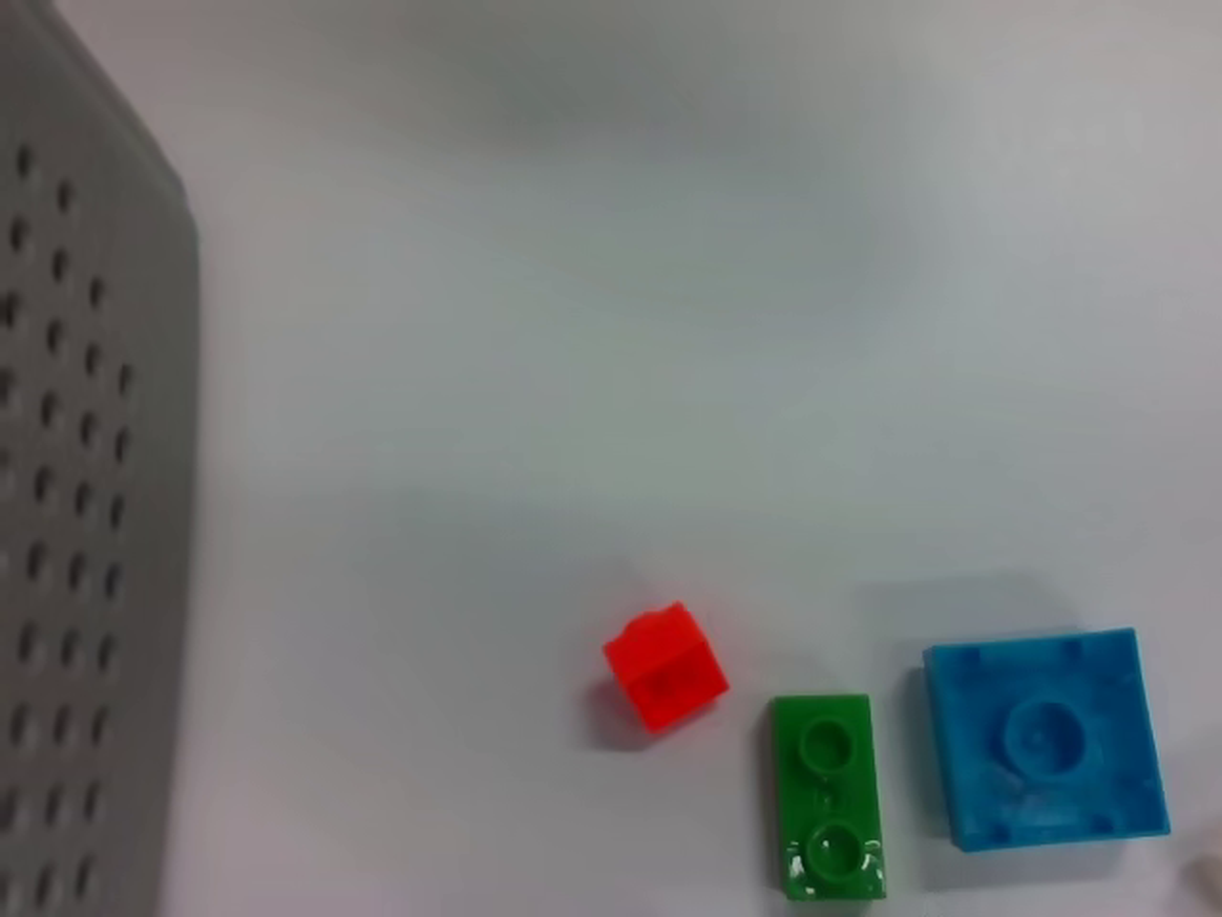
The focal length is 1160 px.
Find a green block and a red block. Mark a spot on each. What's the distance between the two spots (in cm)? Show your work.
Green block: pixel (829, 822), depth ≈ 18.2 cm
Red block: pixel (669, 673), depth ≈ 18.8 cm
Offset across the image ≈ 3.3 cm
Depth offset = 18.8 - 18.2 = 0.6 cm
Total distance = √(offset across the image² + depth offset²) = √(3.3² + 0.6²) = 3.4 cm
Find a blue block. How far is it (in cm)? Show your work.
Position in the image: (1041, 721)
Edges: (938, 750), (1151, 731)
Apparent size = √((1151 - 938)² + (750 - 731)²) = 214 px
Actual size ≈ 3.2 cm
Depth = focal length × actual size / apparent size = 1160 × 3.2 / 214 = 17.3 cm
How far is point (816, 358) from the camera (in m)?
0.210
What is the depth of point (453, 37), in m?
0.227
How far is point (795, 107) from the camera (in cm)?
21.9
